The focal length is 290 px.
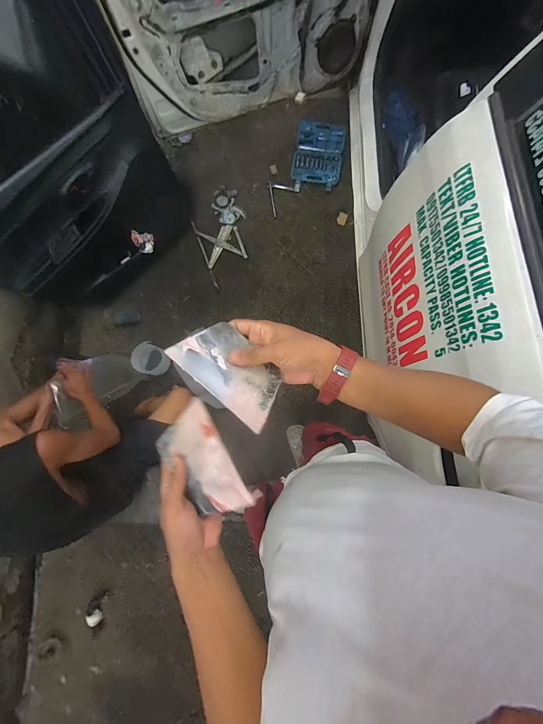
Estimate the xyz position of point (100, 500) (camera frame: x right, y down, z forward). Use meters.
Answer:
(-0.547, 0.444, 0.916)

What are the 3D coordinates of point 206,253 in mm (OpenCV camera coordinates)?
(-364, -609, 1603)

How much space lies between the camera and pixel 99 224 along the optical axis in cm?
131.0

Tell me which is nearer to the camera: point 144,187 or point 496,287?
point 496,287

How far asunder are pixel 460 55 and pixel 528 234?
3.627 feet

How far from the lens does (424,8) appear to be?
1.06m

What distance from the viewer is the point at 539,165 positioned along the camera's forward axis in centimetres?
49.7

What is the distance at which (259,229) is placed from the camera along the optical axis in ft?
5.34

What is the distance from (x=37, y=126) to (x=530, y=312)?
5.406 feet

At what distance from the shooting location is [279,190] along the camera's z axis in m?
1.62

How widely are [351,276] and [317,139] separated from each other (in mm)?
883

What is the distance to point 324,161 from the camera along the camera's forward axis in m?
1.64

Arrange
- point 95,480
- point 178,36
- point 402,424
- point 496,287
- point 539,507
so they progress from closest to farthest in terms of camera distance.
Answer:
point 539,507, point 402,424, point 496,287, point 95,480, point 178,36

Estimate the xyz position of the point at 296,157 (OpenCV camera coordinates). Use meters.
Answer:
(0.142, -1.176, 1.645)

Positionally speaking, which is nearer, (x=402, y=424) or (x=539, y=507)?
(x=539, y=507)

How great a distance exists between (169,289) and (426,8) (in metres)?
1.54

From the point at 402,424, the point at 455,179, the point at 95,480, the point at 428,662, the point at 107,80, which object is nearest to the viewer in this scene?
the point at 428,662

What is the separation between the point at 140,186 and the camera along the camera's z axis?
1.33m

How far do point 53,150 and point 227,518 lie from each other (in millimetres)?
1711

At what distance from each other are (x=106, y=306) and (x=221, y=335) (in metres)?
1.44

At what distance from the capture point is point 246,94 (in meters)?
1.32

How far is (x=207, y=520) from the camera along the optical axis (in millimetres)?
385

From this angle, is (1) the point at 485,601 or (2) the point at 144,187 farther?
(2) the point at 144,187
